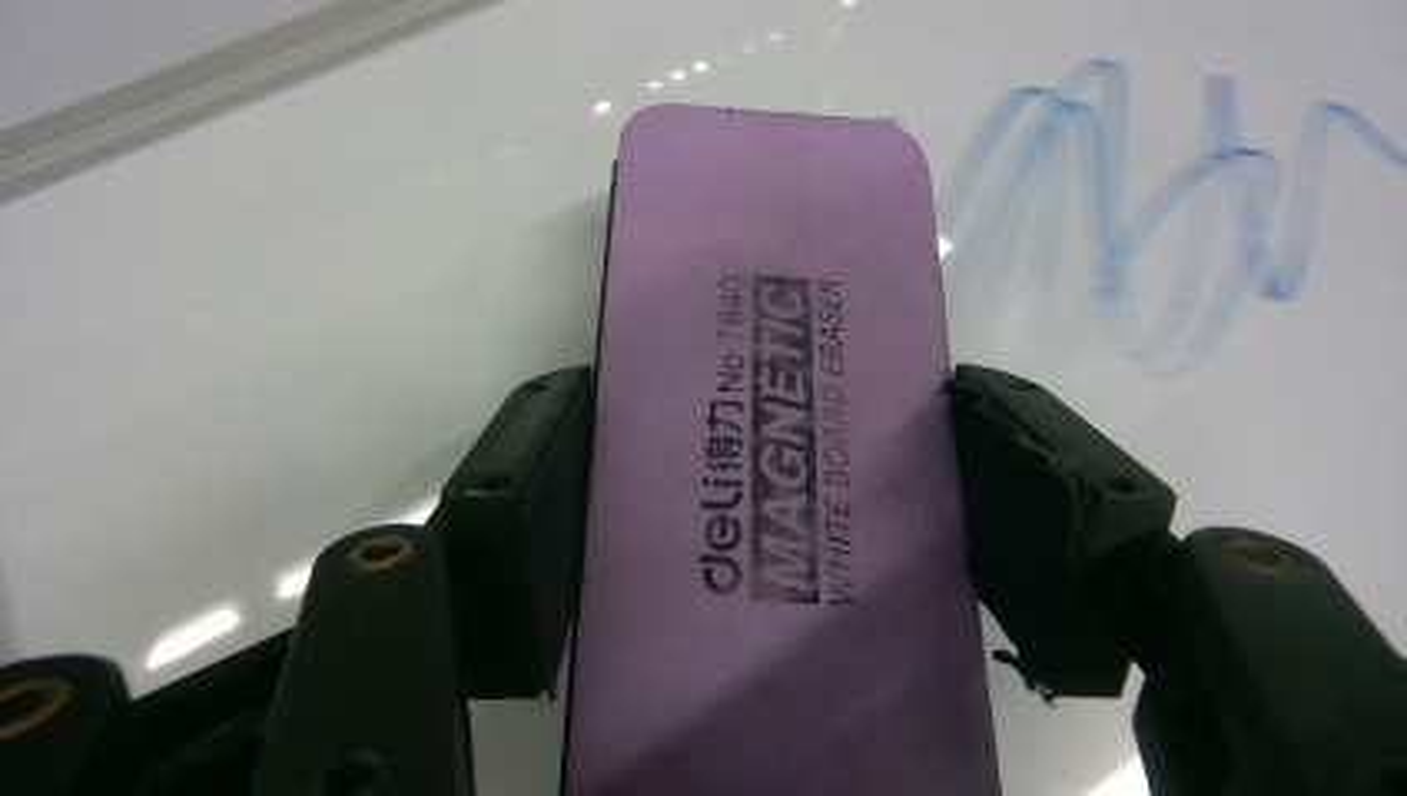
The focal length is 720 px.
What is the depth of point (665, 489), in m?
0.09
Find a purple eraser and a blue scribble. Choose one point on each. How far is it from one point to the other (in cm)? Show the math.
Purple eraser: pixel (778, 674), depth: about 7.8 cm
Blue scribble: pixel (1046, 150), depth: about 15.4 cm
Difference in the image plane: about 10.6 cm
Depth difference = 15.4 - 7.8 = 7.6 cm
Distance = sqrt(difference in the image plane^2 + depth difference^2) = sqrt(10.6^2 + 7.6^2) = 13.0 cm
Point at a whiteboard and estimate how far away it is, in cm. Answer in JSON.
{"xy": [290, 290], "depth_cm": 14.1}
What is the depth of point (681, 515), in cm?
8.4
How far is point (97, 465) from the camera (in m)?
0.13
